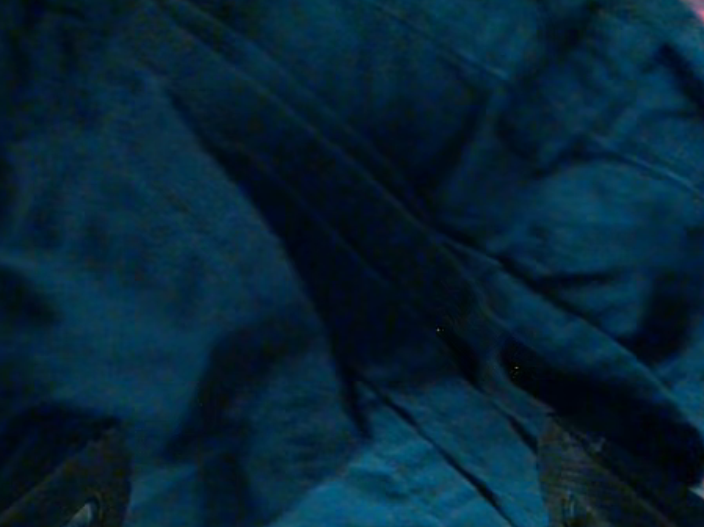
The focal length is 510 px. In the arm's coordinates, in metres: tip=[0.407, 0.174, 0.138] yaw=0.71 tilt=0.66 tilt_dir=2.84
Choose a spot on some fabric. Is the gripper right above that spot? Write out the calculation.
Fabric: at (323, 223)
Spot straight below the gripper: (373, 418)
Error right in the image ≈ -0.012 m
Error up in the image ≈ 0.046 m
Image right, in the arm's axes = (cos(yaw), sin(yaw)) = (cos(0.71), sin(0.71)) = (0.758, 0.652)
Image up, in the arm's axes = (-sin(yaw), cos(yaw)) = (-0.652, 0.758)
Move = error right × image right + error up × image up = -0.012 × (0.758, 0.652) + 0.046 × (-0.652, 0.758) = (-0.039, 0.027) m
Target = tip + move = (0.407, 0.174) + (-0.039, 0.027) = (0.368, 0.201) m
Distance to move = √((-0.039)² + 0.027²) = 0.047 m
Lined up (within 0.02 m)? 0.047 ≥ 0.02, so no
